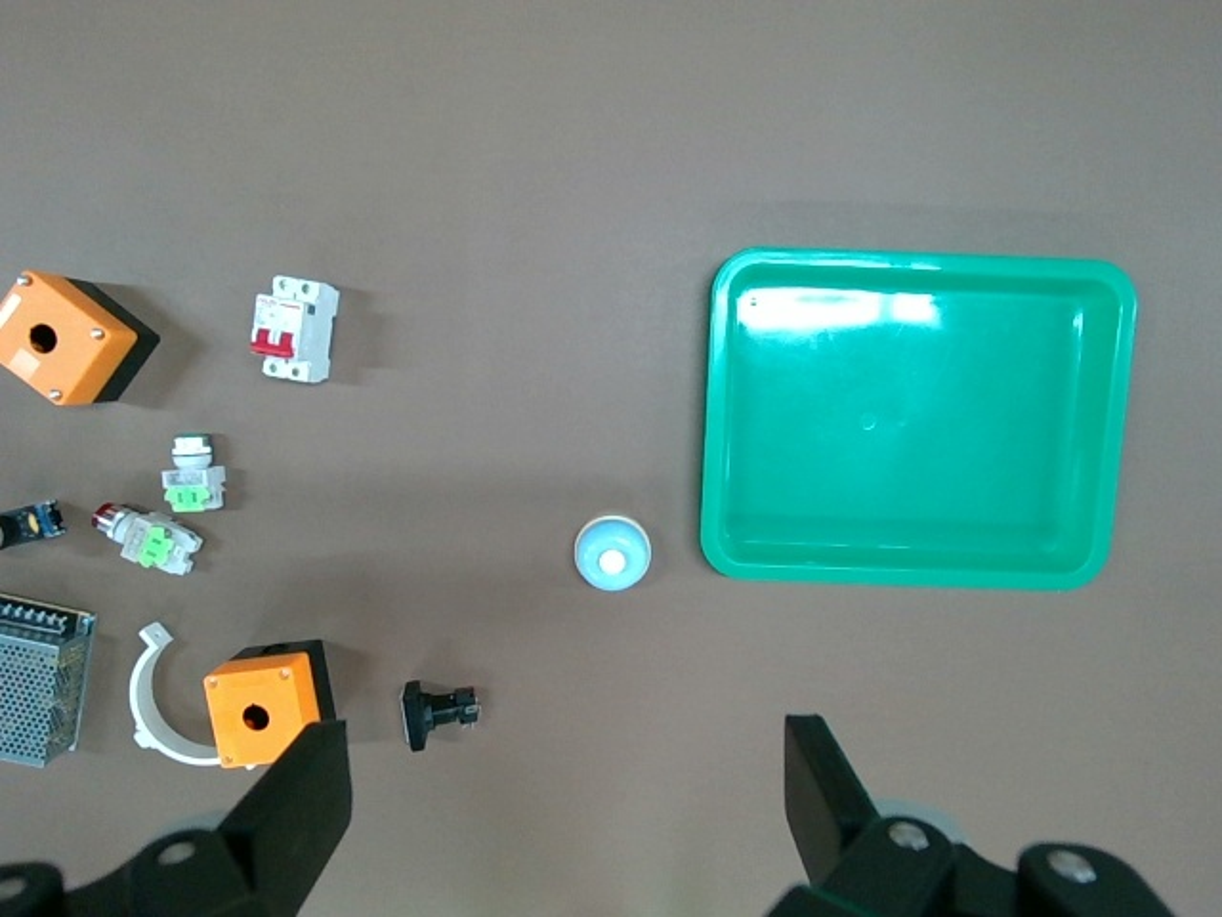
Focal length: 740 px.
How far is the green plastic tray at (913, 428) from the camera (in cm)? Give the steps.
Actual size ≈ 32.9 cm
Edges: (708, 410), (1122, 427)
Apparent size = √((1122 − 708)² + (427 − 410)²) = 414 px
Distance from the camera = focal length × actual size ÷ apparent size = 740 × 32.9 ÷ 414 = 58.8 cm
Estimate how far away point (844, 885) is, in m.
0.09
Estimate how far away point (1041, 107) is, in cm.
57.9
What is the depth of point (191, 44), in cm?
58.3
